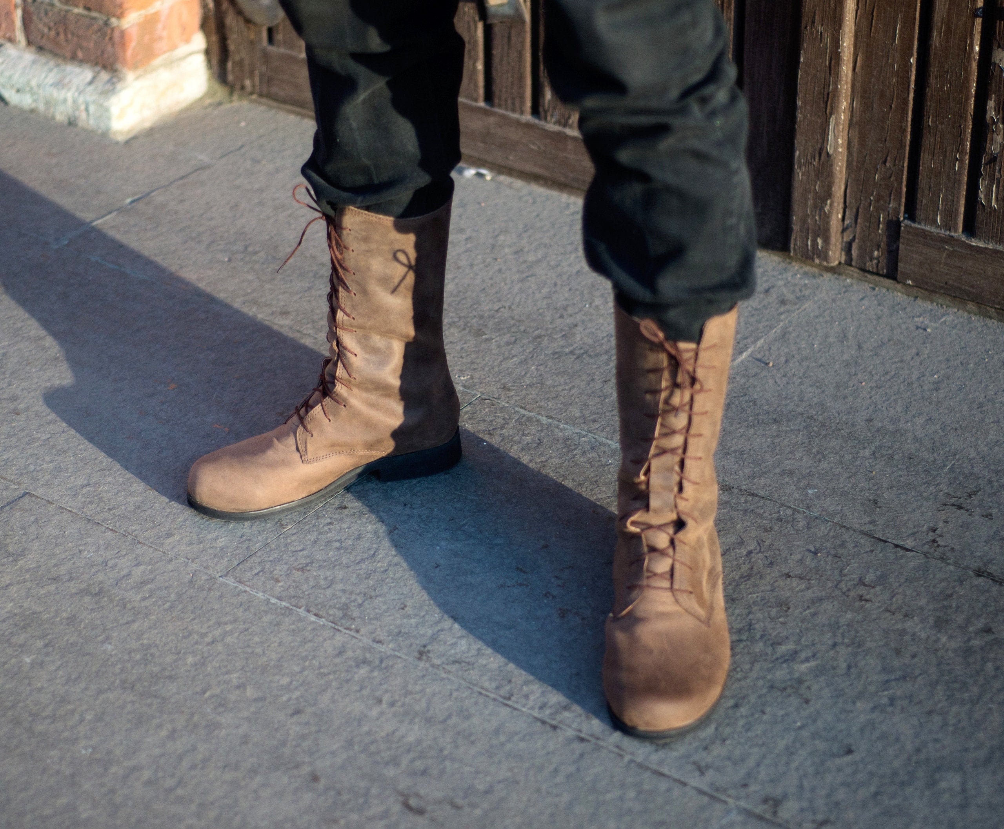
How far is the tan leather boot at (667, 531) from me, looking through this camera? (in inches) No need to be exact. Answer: 59 inches
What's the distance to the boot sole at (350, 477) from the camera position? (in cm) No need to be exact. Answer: 171 centimeters
